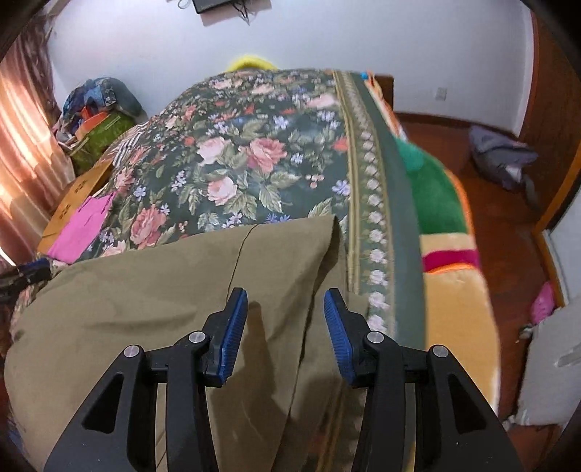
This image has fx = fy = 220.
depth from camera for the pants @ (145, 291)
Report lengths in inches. Its depth is about 6.4 in.
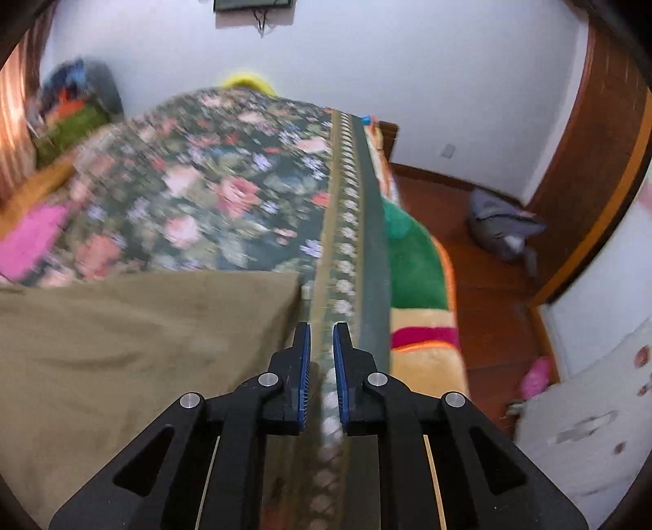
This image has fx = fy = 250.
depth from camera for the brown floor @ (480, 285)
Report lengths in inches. Its depth is about 38.3 in.
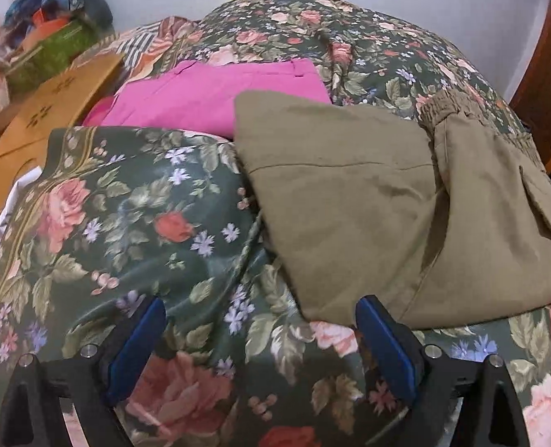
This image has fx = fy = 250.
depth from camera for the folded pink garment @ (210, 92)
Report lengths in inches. Its depth is about 9.2 in.
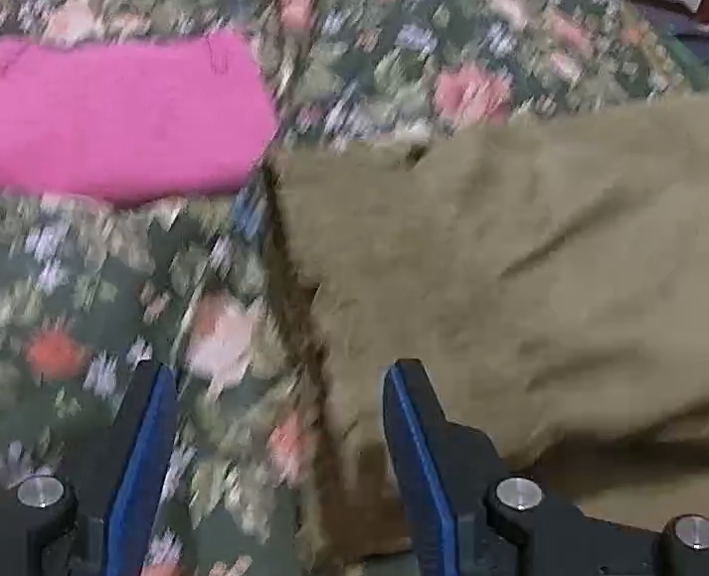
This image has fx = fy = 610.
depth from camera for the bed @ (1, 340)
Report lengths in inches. Its depth is about 8.4 in.
